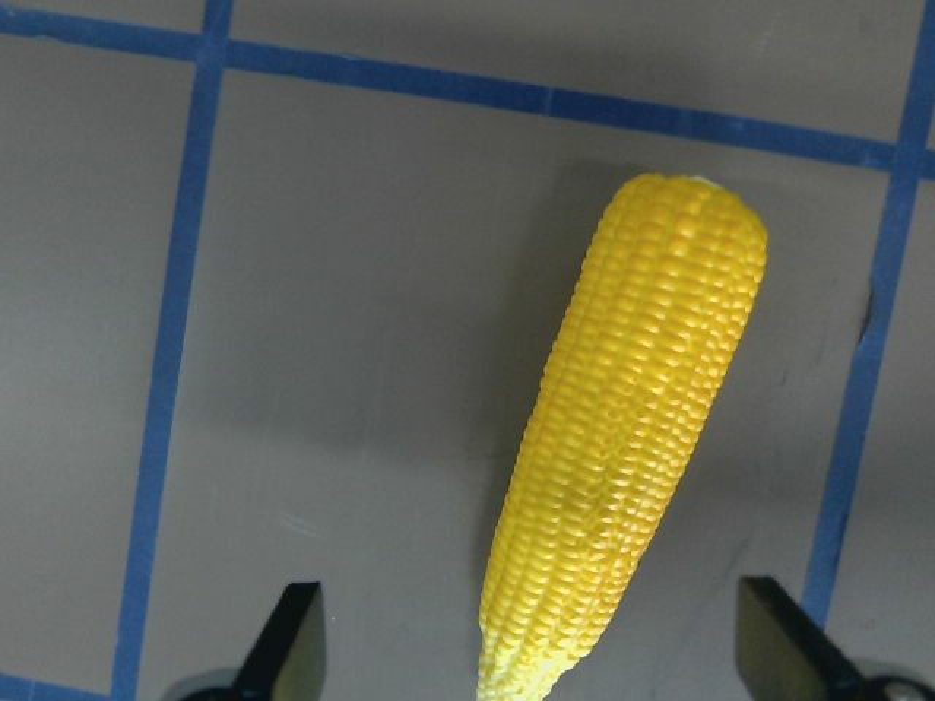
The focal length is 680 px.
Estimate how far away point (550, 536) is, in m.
0.194
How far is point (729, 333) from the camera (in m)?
0.189
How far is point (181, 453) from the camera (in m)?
0.239
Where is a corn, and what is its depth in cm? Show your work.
Location: (666, 288)
Edges: (531, 418), (681, 472)
Size in pixels = √((681 − 531)² + (472 − 418)²) = 159 px
Real size ≈ 4.6 cm
Depth = focal length × real size ÷ size in pixels = 680 × 4.6 ÷ 159 = 19.7 cm
